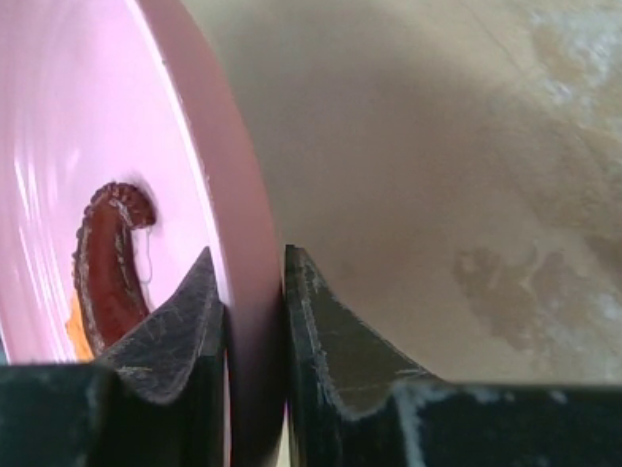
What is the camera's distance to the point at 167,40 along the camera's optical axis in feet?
0.360

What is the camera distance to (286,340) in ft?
0.382

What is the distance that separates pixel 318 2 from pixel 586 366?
17.4 cm

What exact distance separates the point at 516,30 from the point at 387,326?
123mm

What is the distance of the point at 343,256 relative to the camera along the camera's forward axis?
274mm

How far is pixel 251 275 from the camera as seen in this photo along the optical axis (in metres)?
0.110

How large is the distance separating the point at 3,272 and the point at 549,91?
22.3cm

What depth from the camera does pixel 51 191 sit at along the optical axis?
9.43 inches

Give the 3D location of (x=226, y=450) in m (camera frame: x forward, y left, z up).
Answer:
(0.105, 0.014, -0.036)

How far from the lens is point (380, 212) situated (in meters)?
0.255

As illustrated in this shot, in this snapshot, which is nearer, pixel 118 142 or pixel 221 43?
pixel 118 142

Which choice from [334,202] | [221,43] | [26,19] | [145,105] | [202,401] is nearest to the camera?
[202,401]

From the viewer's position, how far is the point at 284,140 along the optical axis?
0.293m

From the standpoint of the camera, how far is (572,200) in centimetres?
19.6

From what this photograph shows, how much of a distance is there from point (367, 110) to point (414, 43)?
0.034m

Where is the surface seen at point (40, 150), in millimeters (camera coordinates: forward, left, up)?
(235, 106, 32)

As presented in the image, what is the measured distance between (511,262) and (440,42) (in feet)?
0.266

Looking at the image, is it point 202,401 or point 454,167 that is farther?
point 454,167

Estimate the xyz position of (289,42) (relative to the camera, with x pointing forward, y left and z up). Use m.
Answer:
(0.281, 0.010, 0.088)

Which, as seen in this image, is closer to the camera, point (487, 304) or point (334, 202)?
point (487, 304)

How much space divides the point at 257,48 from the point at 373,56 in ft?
0.250

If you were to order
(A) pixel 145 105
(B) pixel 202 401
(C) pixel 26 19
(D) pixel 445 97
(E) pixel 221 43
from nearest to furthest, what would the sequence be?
(B) pixel 202 401
(A) pixel 145 105
(C) pixel 26 19
(D) pixel 445 97
(E) pixel 221 43

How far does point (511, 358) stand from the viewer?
219mm
